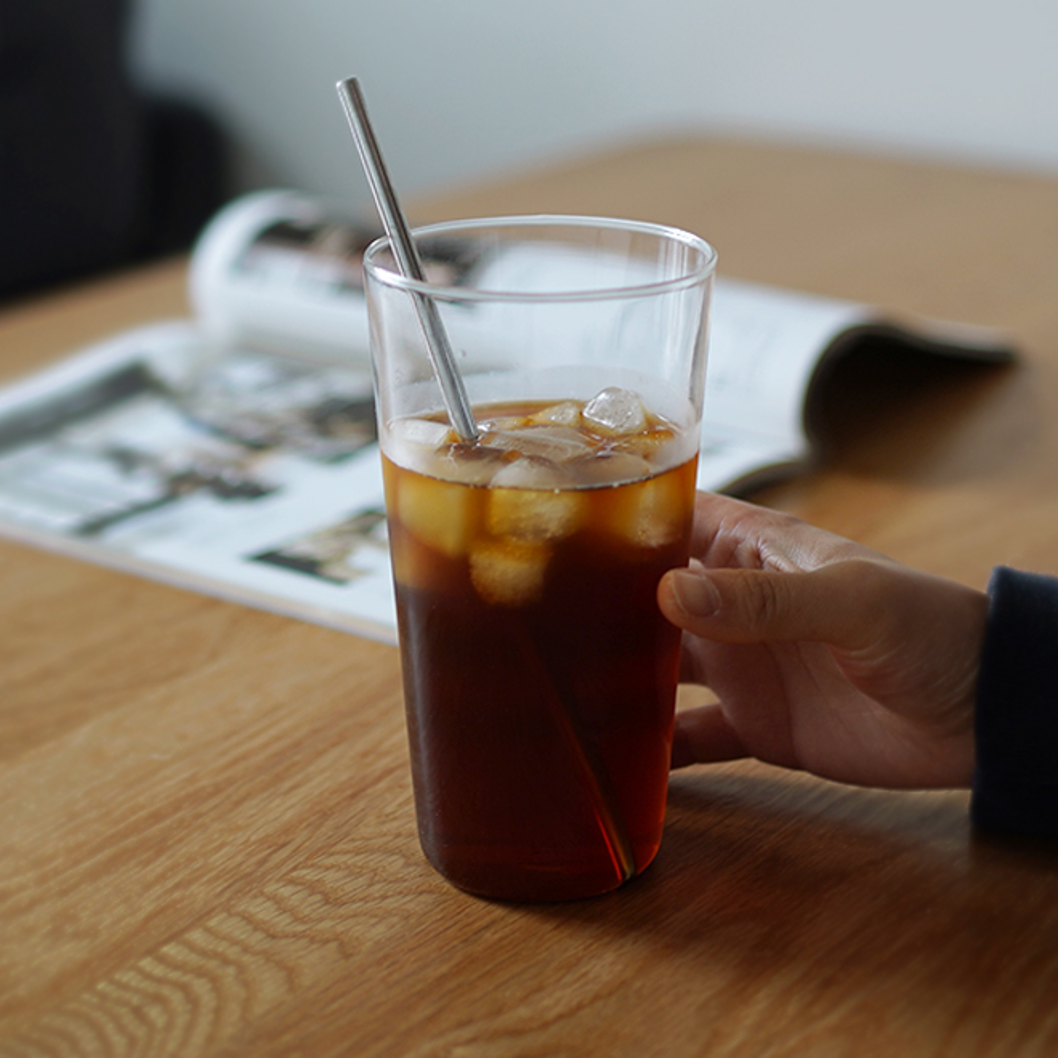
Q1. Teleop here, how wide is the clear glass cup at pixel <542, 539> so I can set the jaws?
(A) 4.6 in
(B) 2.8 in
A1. (B)

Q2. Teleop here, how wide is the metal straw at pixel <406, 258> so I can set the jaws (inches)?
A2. 0.2 in

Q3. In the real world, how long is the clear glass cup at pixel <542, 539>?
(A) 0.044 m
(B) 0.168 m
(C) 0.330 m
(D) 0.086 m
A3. (B)

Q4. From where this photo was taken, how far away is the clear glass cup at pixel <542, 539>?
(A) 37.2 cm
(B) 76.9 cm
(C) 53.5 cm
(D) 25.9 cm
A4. (C)

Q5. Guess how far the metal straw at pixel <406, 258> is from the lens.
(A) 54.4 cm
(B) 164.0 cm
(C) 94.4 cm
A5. (A)

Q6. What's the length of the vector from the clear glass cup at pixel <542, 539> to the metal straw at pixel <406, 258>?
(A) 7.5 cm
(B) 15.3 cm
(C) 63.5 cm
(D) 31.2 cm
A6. (A)

